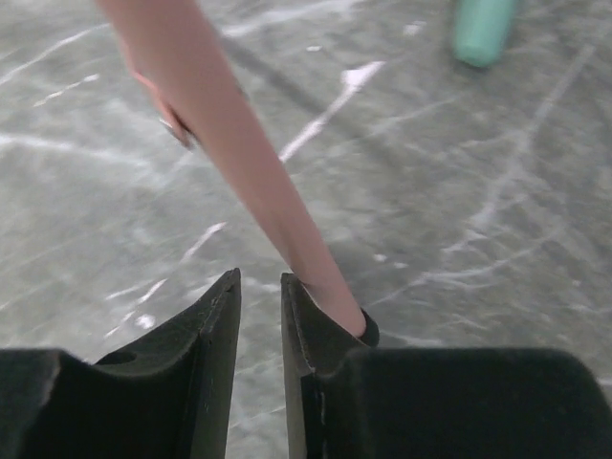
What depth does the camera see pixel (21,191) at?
About 202 mm
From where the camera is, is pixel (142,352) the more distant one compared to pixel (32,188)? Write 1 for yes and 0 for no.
0
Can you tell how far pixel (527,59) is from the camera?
About 216 mm
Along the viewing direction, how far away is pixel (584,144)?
About 217 mm
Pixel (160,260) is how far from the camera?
About 205 mm
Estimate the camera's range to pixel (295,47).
About 210 mm
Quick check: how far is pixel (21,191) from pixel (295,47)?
About 159 mm
